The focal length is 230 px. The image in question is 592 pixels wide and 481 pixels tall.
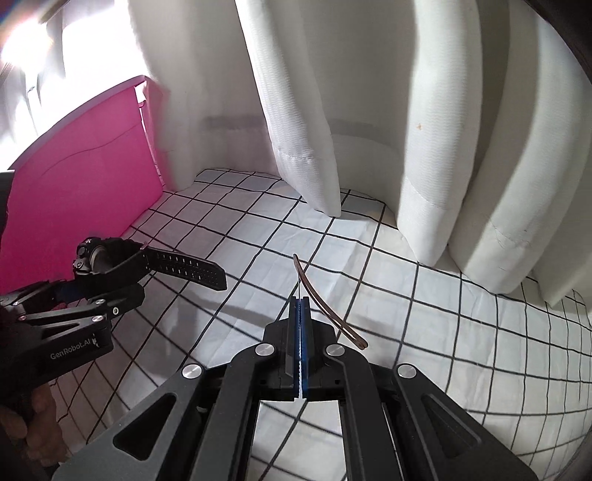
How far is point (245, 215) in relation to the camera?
0.810 feet

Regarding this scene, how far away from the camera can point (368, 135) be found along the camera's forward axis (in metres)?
0.21

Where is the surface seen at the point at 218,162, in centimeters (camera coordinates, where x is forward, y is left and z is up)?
(32.8, 12.6, 14.1)

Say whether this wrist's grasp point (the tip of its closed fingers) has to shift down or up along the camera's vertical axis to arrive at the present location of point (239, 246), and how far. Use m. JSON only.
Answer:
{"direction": "up", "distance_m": 0.041}

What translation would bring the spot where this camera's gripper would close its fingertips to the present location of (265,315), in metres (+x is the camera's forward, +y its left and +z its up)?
(0.039, 0.025, -0.012)

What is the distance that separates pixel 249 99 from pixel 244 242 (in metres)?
0.18

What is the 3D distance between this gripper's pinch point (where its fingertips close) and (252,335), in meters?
0.05

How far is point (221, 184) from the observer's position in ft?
0.98

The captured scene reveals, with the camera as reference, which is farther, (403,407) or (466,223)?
(466,223)

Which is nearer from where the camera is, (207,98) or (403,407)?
(403,407)

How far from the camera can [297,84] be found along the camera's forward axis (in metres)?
0.14

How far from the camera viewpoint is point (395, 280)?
0.18 metres

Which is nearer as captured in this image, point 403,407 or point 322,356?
point 403,407

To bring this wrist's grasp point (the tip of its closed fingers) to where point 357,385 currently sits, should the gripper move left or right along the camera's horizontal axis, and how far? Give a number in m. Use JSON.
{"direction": "right", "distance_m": 0.017}

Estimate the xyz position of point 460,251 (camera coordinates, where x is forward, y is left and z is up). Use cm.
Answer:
(17.0, -14.9, 0.1)

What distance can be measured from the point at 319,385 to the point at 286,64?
0.619 ft

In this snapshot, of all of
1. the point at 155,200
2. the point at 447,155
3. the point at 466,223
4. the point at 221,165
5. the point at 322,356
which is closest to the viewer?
the point at 322,356

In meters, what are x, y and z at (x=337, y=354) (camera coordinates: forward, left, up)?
(0.076, -0.015, -0.037)

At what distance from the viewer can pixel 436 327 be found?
14.8 centimetres

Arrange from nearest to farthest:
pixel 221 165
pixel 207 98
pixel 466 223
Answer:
1. pixel 466 223
2. pixel 207 98
3. pixel 221 165

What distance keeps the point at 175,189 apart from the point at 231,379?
0.32 metres

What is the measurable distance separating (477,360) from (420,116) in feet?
0.61

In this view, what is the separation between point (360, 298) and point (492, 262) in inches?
4.71

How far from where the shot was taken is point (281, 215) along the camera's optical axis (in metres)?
0.24

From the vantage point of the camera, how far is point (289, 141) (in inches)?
7.17

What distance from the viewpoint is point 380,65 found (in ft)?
0.46

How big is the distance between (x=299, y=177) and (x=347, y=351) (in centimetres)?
17.2
